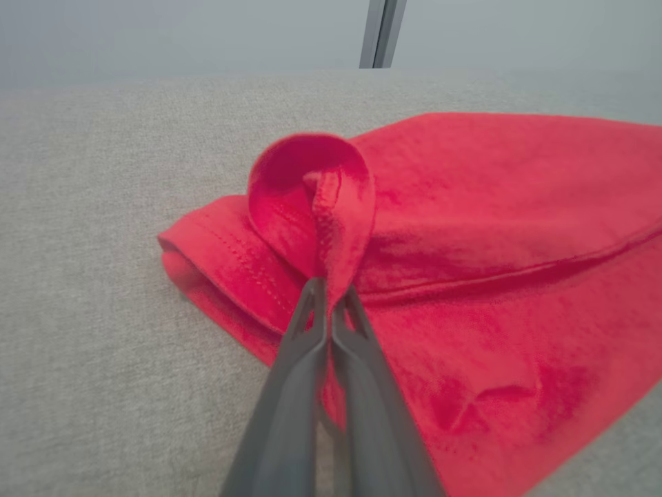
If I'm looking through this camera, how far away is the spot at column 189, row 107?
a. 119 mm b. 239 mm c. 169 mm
b
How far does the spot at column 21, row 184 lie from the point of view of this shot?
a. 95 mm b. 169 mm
b
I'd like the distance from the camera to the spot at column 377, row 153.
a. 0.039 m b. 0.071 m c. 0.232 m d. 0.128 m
d
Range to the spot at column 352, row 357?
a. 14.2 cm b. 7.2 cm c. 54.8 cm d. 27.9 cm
b
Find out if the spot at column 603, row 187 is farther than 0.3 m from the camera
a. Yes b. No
b
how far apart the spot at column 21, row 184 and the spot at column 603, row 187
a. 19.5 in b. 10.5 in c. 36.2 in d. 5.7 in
b
